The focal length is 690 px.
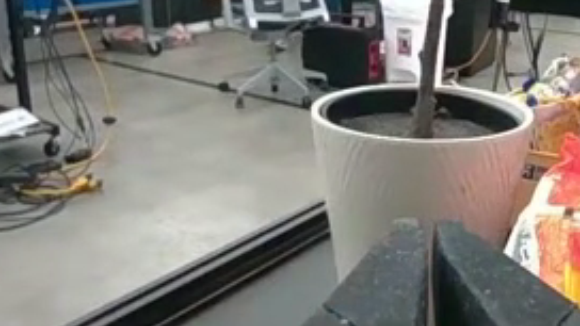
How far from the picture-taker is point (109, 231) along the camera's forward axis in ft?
8.577

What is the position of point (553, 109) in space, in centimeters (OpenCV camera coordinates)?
(19.9, -4.0, 50.2)

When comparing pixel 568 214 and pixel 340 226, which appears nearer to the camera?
pixel 568 214

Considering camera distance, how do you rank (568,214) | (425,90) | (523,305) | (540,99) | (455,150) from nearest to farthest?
(523,305) → (568,214) → (455,150) → (425,90) → (540,99)

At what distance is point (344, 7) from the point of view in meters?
4.533

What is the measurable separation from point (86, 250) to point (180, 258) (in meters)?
0.342

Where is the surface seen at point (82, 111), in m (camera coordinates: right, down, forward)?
(-1.113, -0.282, 3.872)

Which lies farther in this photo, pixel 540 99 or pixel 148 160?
pixel 148 160

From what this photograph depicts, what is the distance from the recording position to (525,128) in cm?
37.9

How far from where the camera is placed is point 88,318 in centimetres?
44.7

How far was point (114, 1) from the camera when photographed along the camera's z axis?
5.500 m

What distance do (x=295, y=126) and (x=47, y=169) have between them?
1235mm

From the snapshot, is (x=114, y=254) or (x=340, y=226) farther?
(x=114, y=254)

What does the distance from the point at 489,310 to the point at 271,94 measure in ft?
14.075

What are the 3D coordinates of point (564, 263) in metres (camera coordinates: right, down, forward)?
(0.107, 0.039, 0.262)

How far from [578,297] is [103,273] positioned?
218.7 centimetres

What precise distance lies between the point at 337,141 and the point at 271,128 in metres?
3.315

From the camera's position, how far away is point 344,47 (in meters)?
4.265

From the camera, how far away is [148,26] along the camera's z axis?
18.260 ft

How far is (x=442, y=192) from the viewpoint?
36.5cm

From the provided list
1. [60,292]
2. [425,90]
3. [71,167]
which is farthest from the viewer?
[71,167]

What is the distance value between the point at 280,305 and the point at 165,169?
277.5 centimetres

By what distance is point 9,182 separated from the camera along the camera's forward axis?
3054mm
